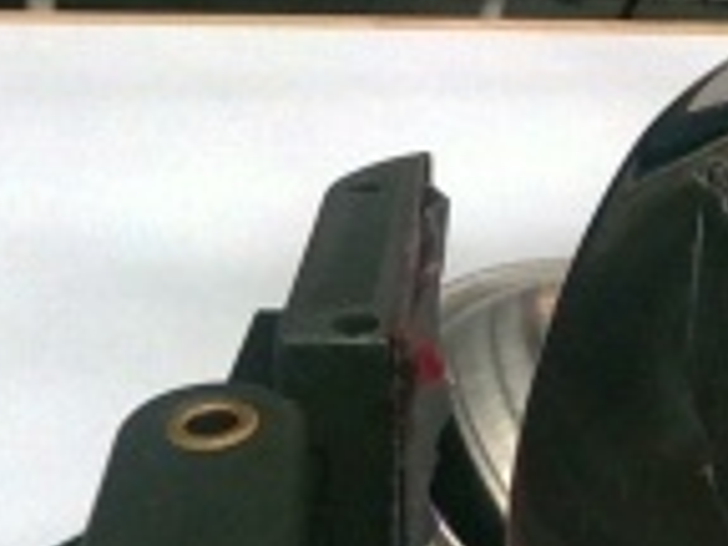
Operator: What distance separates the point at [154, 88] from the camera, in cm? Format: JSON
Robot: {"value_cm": 34.2}
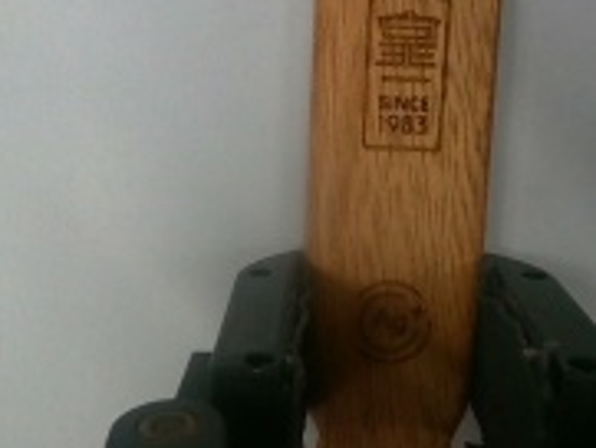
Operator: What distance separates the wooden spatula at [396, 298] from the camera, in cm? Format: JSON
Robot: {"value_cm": 8.9}
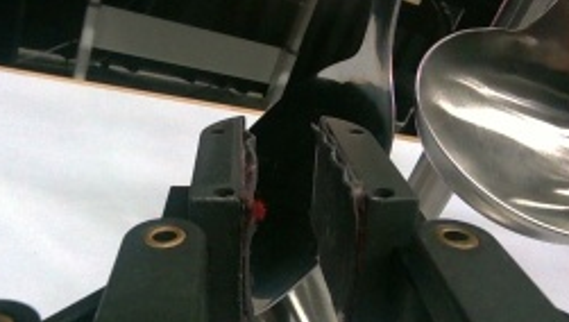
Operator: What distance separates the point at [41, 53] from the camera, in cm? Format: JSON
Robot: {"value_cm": 184.6}
